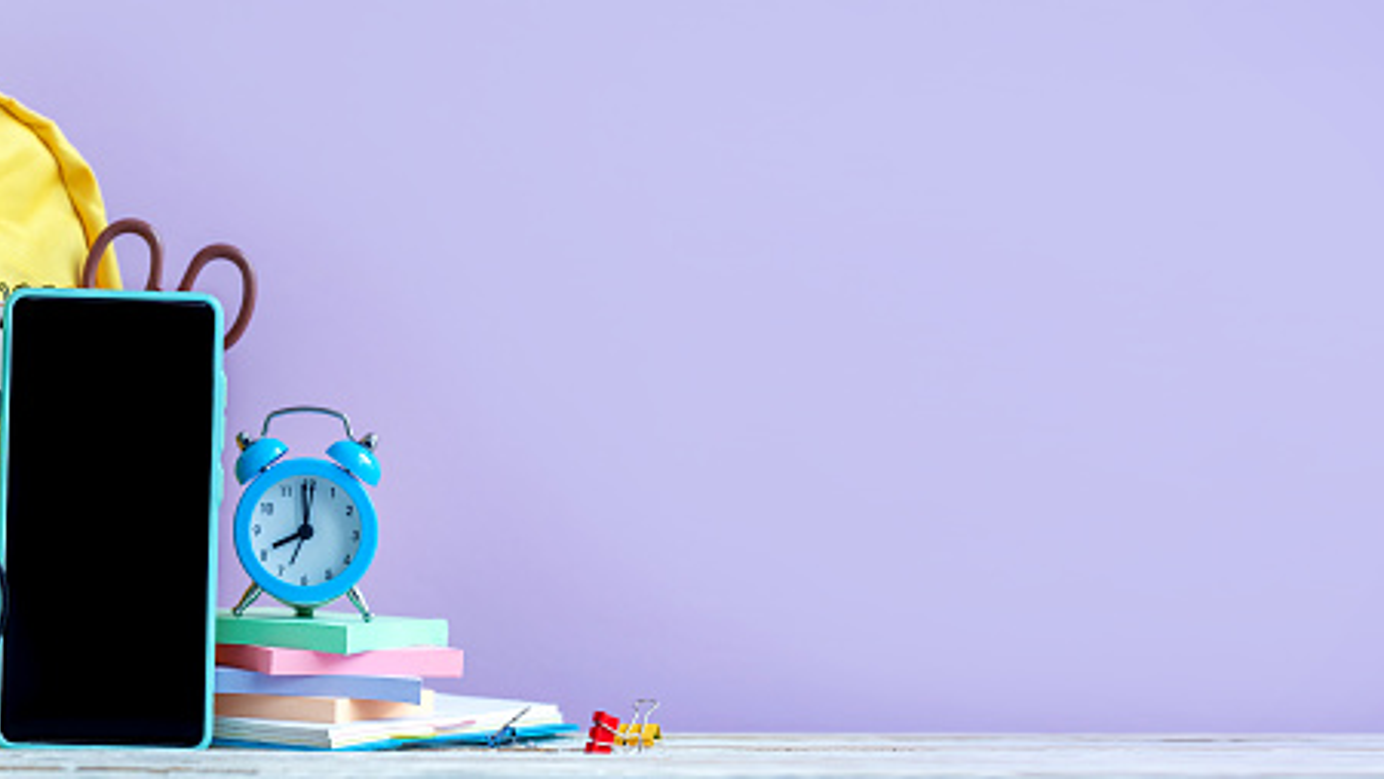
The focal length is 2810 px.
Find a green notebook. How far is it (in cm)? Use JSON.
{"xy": [329, 630], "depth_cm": 103.5}
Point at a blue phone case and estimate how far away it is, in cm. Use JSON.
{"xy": [213, 510], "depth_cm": 102.3}
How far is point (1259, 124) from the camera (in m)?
1.255
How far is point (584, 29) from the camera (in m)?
1.250
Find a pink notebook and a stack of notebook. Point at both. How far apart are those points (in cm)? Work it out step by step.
Pink notebook: pixel (345, 660), depth ≈ 104.1 cm
Stack of notebook: pixel (351, 685), depth ≈ 103.7 cm
Difference across the image ≈ 0.9 cm
Depth difference = 104.1 − 103.7 = 0.4 cm
Distance = √(difference across the image² + depth difference²) = √(0.9² + 0.4²) = 1.0 cm
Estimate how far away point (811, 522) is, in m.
1.231
